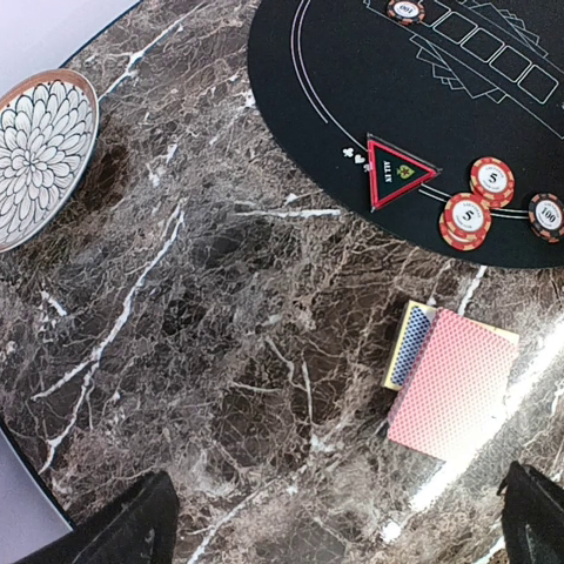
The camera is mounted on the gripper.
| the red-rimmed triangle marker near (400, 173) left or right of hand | right |
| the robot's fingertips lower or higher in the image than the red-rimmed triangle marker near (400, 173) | lower |
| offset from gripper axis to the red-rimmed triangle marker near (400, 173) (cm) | 5.3 right and 4.0 up |
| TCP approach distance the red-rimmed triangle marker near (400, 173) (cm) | 26.5 |
